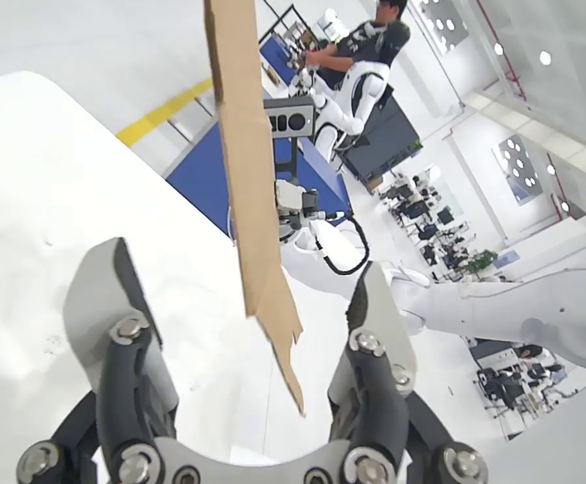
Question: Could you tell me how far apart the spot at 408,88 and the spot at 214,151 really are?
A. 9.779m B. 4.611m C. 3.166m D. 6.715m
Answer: D. 6.715m

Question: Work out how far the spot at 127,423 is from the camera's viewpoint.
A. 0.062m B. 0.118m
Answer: A. 0.062m

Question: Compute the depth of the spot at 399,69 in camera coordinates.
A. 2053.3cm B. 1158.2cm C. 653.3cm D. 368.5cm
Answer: C. 653.3cm

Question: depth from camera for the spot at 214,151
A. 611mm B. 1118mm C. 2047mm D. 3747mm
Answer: B. 1118mm

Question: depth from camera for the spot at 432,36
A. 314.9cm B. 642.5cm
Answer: B. 642.5cm

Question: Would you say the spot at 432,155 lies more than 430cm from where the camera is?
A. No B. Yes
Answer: B. Yes

